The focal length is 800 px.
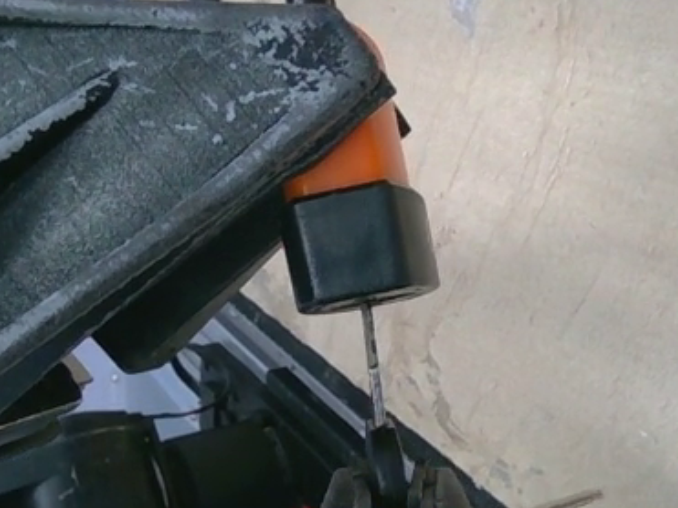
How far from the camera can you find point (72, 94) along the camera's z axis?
116 millimetres

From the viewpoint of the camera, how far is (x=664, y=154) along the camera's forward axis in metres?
0.231

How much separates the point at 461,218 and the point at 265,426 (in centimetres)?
18.7

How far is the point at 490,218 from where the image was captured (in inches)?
11.67

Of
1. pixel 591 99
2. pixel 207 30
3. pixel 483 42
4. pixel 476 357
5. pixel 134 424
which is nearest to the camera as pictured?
pixel 207 30

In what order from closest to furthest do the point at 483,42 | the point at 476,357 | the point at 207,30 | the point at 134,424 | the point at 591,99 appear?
the point at 207,30
the point at 591,99
the point at 483,42
the point at 476,357
the point at 134,424

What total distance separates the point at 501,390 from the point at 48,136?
8.83 inches

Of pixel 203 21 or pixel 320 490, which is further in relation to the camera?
pixel 320 490

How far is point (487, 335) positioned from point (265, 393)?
18.5cm

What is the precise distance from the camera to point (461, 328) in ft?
1.046

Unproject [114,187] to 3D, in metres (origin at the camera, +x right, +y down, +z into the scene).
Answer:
(-0.031, -0.009, 0.115)

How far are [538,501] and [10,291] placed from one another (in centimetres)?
23.3

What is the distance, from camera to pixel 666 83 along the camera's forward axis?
8.99 inches

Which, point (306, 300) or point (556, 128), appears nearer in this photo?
point (306, 300)

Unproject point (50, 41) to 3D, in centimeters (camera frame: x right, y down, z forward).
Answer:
(-4.0, -2.9, 11.8)

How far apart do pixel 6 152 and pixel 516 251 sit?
206mm

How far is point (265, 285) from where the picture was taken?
459mm

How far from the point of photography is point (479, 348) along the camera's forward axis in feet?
1.017

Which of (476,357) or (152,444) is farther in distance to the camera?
(152,444)

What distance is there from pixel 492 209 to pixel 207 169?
19.7 cm

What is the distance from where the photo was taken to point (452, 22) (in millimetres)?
304

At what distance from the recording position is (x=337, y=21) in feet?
0.375

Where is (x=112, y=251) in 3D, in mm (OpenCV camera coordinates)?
(-30, 0, 109)
